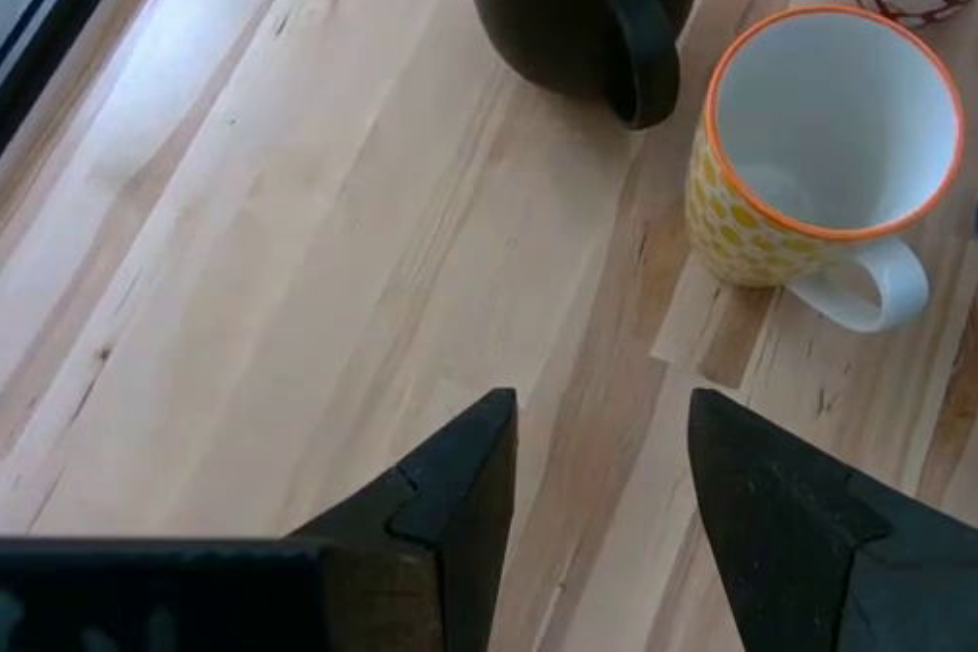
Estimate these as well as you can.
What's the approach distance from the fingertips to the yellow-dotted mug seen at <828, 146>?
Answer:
18.0 cm
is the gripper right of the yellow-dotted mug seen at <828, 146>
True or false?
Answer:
false
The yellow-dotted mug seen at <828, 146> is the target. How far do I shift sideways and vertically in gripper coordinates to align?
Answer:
right 10.7 cm, then up 3.0 cm
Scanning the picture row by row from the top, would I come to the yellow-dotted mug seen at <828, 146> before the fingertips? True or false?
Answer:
true
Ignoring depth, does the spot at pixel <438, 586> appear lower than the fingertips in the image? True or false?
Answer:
true
